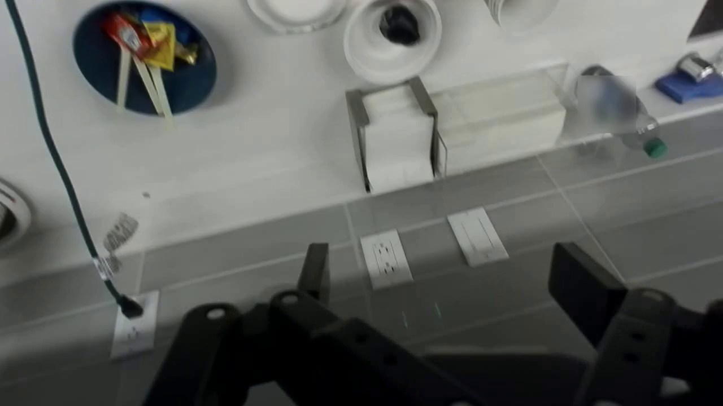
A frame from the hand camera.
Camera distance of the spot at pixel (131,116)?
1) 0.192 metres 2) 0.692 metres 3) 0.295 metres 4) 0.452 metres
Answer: 2
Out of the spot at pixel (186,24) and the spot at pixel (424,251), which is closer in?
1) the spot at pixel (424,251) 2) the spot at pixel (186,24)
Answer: 2
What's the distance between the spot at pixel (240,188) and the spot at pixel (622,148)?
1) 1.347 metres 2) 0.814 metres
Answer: 2
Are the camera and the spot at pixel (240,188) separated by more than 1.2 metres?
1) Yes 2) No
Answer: 2
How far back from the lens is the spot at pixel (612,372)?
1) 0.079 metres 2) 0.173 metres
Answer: 1
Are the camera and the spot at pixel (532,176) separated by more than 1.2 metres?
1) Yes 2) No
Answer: 2
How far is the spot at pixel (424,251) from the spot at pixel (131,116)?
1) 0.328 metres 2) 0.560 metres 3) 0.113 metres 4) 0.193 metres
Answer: 2
